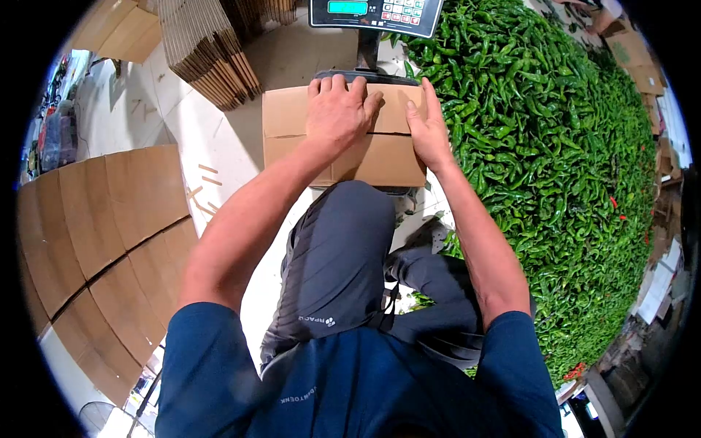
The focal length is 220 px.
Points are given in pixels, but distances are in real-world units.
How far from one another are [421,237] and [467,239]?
378 millimetres

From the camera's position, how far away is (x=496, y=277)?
283 mm

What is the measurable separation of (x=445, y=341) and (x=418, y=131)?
388mm

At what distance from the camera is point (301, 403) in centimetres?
15.0

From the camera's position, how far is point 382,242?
344 millimetres

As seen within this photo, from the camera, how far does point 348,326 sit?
34.7 cm

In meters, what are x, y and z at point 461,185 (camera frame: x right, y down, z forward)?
(0.162, -0.056, 0.319)

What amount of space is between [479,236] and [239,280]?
32.7 centimetres

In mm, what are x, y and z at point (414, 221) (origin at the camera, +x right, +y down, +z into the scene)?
(194, 1, 738)

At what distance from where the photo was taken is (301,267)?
0.339 meters

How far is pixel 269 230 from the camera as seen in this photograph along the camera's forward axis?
0.811ft

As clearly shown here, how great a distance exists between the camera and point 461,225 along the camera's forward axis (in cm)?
33.0

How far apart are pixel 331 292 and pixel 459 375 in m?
0.222

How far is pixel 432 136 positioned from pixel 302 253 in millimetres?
274

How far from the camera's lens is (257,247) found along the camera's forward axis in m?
0.232

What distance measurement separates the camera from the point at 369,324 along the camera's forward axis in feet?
1.294

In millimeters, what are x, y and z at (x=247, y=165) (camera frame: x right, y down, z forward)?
(-362, -185, 663)
